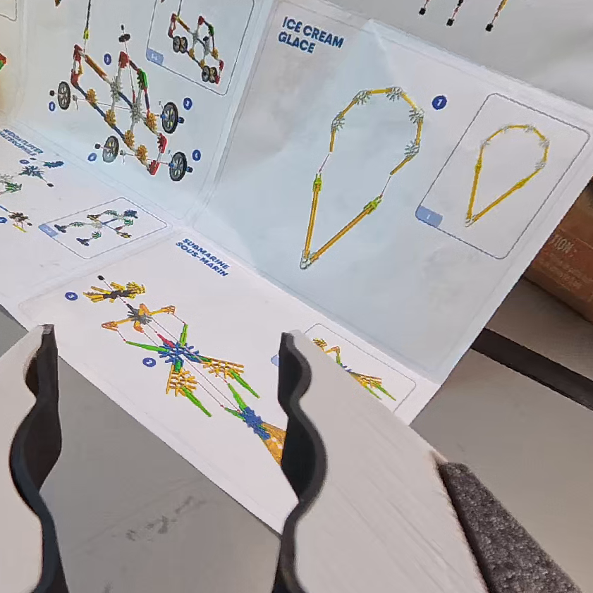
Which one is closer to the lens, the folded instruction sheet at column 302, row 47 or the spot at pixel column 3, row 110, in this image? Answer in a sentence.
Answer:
Weighing the folded instruction sheet at column 302, row 47 against the spot at pixel column 3, row 110 for camera distance, the nearer is the folded instruction sheet at column 302, row 47.
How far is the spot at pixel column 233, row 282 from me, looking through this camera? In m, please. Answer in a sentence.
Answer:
Seen from the camera, the spot at pixel column 233, row 282 lies at a depth of 0.356 metres.
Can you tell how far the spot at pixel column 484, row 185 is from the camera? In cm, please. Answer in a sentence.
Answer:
Relative to the camera, the spot at pixel column 484, row 185 sits at a depth of 32.7 centimetres.
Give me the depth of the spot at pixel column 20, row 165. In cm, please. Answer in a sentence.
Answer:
In camera coordinates, the spot at pixel column 20, row 165 has a depth of 38.9 centimetres.
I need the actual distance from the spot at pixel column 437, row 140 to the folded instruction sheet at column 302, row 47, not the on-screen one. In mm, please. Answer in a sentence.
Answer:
The distance of the spot at pixel column 437, row 140 from the folded instruction sheet at column 302, row 47 is about 92 millimetres.
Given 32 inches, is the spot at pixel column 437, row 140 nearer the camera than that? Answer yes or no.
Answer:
yes
